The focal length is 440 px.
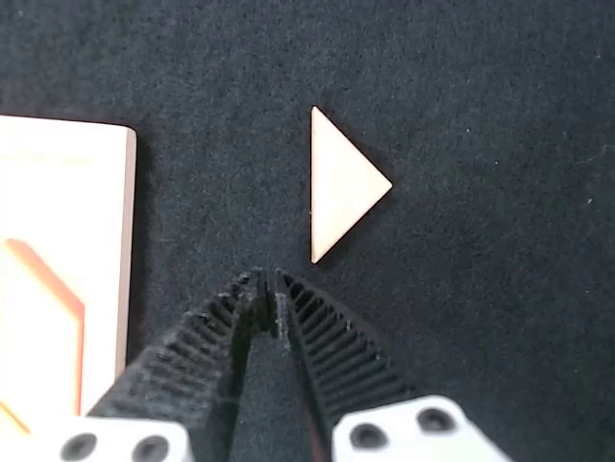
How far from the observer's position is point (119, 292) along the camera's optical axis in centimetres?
13.9

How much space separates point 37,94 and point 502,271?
0.537 ft

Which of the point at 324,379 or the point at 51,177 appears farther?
the point at 51,177

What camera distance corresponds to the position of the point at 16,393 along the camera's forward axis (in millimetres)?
142

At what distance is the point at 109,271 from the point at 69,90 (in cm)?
6.0

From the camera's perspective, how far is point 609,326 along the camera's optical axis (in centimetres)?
15.1

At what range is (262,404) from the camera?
0.15 metres

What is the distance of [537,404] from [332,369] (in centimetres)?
10.0

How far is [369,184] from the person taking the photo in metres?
0.14

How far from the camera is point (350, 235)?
146 mm

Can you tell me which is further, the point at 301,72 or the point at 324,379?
the point at 301,72

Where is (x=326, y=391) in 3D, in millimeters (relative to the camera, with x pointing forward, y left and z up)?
(86, -5, -33)

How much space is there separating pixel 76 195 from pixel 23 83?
40mm

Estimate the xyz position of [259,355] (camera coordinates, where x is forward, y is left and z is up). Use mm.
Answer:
(147, 14, -44)

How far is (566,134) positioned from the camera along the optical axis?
14.9 centimetres

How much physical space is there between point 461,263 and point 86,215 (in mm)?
125

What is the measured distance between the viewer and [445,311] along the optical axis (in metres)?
0.15

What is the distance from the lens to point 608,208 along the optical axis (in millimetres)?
150

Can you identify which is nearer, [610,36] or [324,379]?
[324,379]

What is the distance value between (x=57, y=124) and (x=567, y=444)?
0.666 ft

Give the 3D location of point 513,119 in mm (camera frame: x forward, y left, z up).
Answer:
(148, -71, 35)
